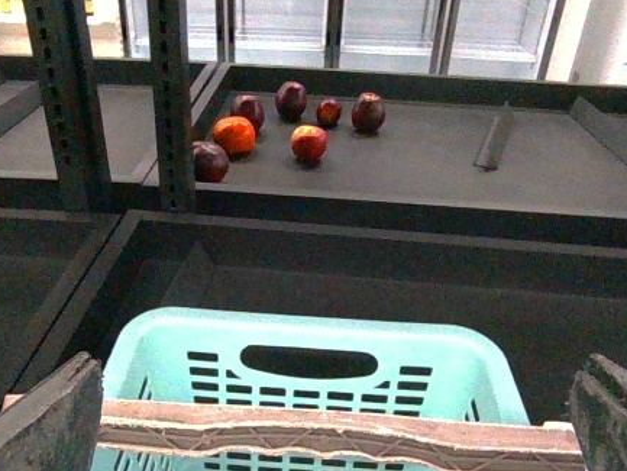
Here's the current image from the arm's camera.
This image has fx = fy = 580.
Give the depth of pixel [364, 139] relative to the camera.
Answer: 1.36 m
Give the depth of the pale blue basket at [168, 345] relative to the camera.
Answer: 0.46 m
How far back from the lens is pixel [141, 470]?
Answer: 0.42 m
what depth is pixel [2, 142] at
Answer: 1.26 m
How far does the camera sit from pixel [217, 68]?
Answer: 1.55 m
Can you tell if pixel [312, 151] is more than 0.9 m away from the camera? True or false?
Answer: true
